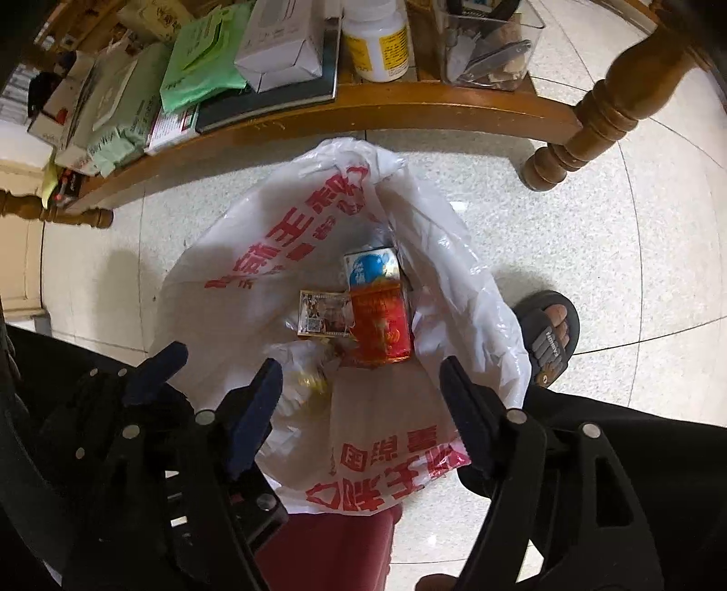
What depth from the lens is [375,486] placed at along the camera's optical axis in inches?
6.47

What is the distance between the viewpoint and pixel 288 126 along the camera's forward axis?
0.755 feet

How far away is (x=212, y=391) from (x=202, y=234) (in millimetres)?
121

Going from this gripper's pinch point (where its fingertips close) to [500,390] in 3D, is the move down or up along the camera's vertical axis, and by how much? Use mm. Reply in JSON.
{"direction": "down", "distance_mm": 25}

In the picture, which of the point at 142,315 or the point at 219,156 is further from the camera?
the point at 142,315

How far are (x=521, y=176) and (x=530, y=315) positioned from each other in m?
0.21

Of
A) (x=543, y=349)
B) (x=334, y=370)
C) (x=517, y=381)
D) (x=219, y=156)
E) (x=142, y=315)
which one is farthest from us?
(x=142, y=315)

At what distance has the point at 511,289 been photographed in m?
0.35

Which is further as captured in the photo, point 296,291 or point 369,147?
point 296,291

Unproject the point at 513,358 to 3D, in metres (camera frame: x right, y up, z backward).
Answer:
(0.088, -0.039, -0.144)

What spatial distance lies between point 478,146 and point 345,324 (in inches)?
12.68

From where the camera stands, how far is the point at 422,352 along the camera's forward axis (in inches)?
10.84

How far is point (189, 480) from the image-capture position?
4.7 centimetres

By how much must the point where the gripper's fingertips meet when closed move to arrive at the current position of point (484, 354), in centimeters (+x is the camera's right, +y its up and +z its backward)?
(7.5, -0.3, -3.4)

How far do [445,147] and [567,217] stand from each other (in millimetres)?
218

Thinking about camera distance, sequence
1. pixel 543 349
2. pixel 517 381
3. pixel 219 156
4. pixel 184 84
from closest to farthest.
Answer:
1. pixel 517 381
2. pixel 184 84
3. pixel 543 349
4. pixel 219 156

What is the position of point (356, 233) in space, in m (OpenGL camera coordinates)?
(-0.008, 0.060, -0.283)

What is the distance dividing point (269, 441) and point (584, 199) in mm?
535

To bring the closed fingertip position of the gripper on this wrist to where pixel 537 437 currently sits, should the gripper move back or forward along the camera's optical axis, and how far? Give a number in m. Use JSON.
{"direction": "back", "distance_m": 0.068}

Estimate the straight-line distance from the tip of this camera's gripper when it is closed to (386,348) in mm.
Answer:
176

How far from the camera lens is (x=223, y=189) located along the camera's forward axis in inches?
16.22

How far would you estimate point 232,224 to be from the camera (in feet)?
0.56

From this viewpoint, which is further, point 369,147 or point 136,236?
point 136,236

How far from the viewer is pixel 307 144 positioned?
38.8 centimetres

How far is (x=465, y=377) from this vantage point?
0.315 ft

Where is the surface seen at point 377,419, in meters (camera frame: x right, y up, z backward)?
(0.012, -0.116, -0.234)
